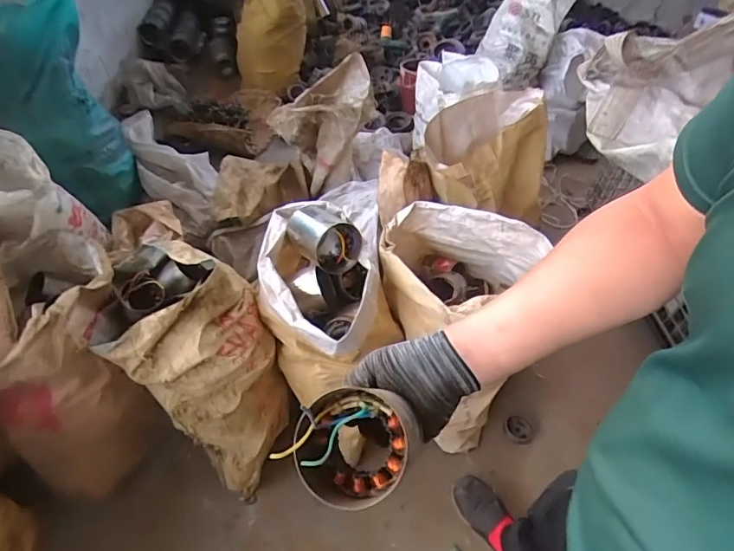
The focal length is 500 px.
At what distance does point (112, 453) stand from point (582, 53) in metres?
2.384

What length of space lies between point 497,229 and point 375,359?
74.1 centimetres

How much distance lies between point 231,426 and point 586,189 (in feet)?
6.295

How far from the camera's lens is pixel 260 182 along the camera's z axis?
186.1 centimetres

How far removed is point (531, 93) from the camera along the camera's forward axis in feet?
4.781

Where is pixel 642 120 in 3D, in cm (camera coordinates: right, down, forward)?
(88.3, -49.5, 158.6)

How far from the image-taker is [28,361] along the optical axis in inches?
38.40

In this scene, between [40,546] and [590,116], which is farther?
[590,116]

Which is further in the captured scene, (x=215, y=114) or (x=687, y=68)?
(x=215, y=114)

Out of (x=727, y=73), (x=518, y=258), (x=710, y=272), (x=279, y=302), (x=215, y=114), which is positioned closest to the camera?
(x=710, y=272)

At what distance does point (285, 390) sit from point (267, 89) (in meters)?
1.946

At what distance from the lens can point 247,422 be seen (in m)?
1.212

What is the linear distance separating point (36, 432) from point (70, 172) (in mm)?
952

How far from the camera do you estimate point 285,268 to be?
130.3cm

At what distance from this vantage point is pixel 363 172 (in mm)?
2062

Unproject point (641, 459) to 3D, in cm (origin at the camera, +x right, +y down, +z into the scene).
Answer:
(17.6, 11.8, 31.7)

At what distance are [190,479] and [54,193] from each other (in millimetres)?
791

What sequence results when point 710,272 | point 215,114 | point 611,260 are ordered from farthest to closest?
point 215,114 → point 611,260 → point 710,272

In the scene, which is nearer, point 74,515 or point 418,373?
point 418,373

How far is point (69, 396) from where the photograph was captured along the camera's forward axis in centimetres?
108.9

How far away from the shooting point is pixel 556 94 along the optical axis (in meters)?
2.319

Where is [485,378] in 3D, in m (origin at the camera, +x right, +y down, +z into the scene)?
(0.116, 0.101, 0.486)

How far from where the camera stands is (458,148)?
1.537 metres
